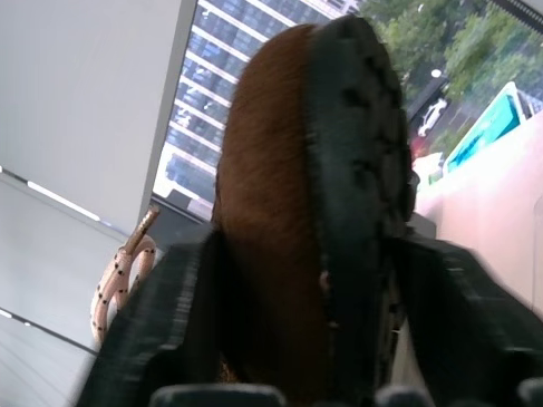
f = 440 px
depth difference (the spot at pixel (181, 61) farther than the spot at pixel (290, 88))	102 cm
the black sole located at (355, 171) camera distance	8 cm
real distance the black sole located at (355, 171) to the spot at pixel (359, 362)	4 cm
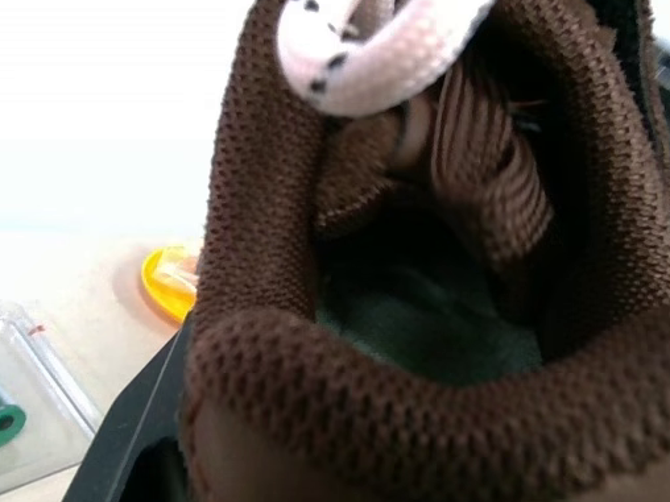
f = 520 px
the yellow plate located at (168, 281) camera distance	51 cm
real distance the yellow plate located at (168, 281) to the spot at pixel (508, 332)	47 cm
